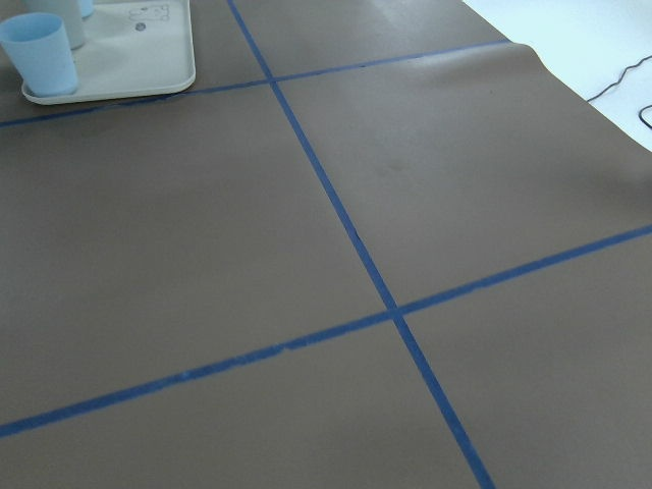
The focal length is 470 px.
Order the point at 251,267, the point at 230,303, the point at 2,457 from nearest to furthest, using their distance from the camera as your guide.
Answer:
the point at 2,457
the point at 230,303
the point at 251,267

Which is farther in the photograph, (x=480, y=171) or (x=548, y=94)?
(x=548, y=94)

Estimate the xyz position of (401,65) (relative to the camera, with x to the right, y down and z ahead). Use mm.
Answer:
(111, -262, 698)

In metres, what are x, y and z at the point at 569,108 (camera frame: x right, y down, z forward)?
(0.329, -0.182, 0.637)

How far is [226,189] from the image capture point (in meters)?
0.52

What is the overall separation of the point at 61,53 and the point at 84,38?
146 millimetres

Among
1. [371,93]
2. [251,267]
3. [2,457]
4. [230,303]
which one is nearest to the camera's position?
[2,457]

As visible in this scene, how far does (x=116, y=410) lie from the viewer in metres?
0.36

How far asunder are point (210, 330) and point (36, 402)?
139 mm

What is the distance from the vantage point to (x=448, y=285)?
44.2cm

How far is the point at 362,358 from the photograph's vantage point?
1.285 feet

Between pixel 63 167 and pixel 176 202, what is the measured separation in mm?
147

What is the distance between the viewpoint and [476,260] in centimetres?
46.4

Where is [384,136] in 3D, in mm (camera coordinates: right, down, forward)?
(72, -133, 588)

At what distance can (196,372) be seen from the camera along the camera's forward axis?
0.38 meters

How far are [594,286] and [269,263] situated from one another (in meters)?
0.31

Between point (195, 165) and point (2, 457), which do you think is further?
point (195, 165)

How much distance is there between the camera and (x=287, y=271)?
447mm

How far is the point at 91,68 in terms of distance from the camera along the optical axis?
0.66m

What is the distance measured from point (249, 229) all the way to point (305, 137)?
0.537 ft

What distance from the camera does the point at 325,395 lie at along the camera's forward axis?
370mm

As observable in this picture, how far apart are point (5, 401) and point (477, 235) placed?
0.44 metres
